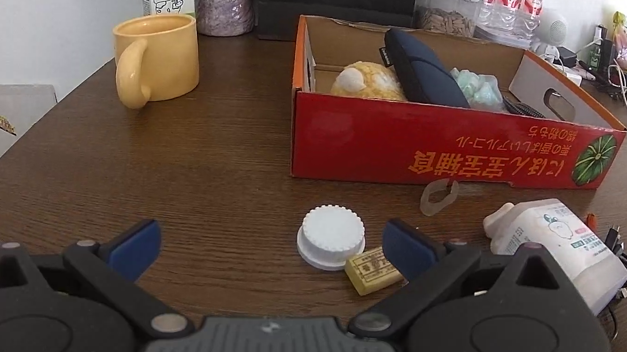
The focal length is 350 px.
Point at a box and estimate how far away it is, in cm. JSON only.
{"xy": [342, 137], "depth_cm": 23.1}
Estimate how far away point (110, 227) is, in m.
0.208
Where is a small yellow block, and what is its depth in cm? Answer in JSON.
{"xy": [368, 269], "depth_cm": 17.3}
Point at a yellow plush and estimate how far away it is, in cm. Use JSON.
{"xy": [363, 78], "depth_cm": 26.8}
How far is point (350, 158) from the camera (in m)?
0.241
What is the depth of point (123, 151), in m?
0.283
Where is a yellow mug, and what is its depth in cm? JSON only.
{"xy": [156, 51], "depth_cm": 33.0}
